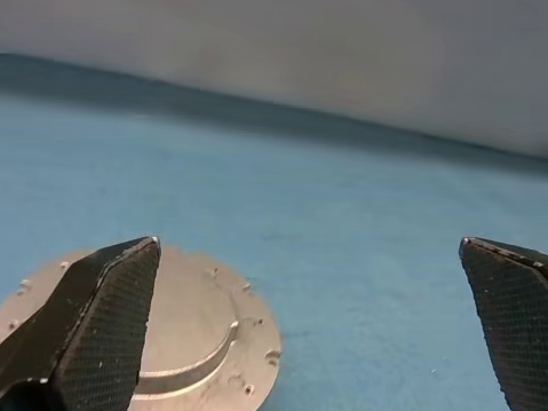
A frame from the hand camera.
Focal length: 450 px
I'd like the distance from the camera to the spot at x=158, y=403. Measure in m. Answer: 0.152 metres
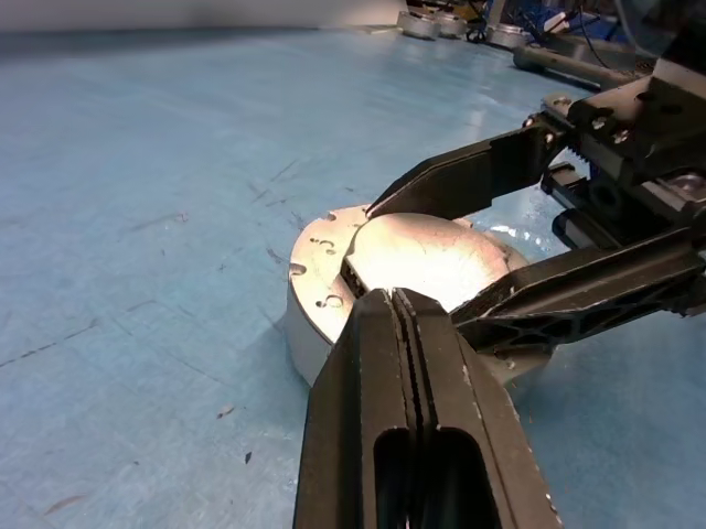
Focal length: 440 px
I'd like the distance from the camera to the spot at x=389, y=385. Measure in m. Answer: 0.066 metres
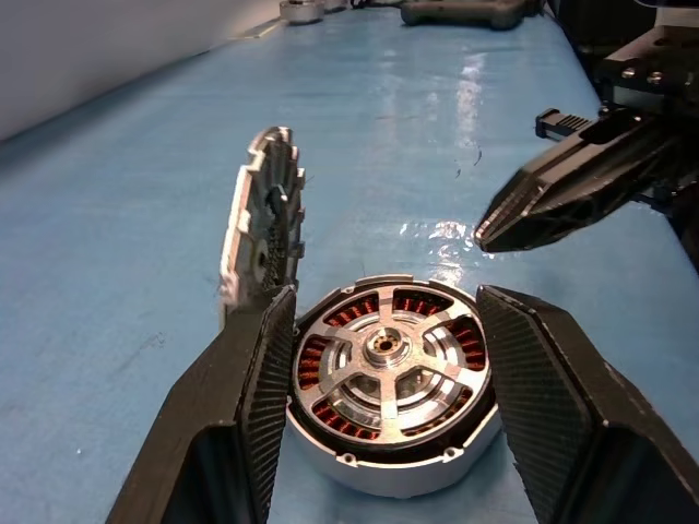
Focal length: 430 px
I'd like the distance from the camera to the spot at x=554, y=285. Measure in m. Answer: 0.241 metres
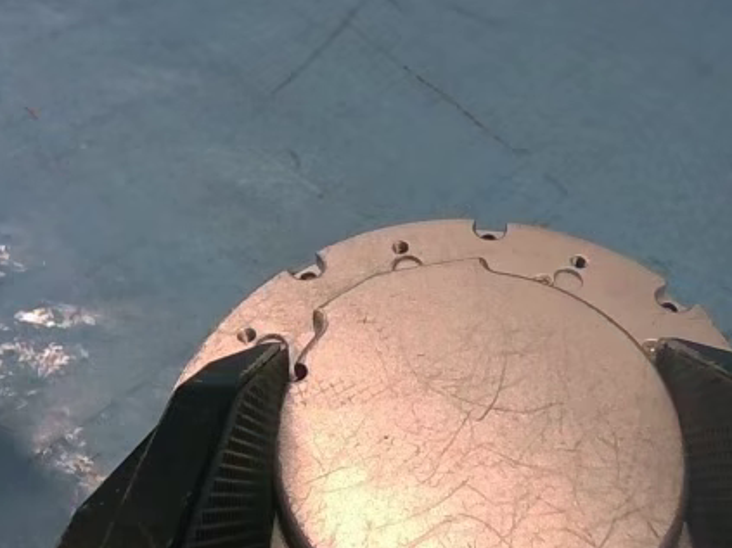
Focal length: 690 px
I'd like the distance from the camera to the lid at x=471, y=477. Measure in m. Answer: 0.087 metres
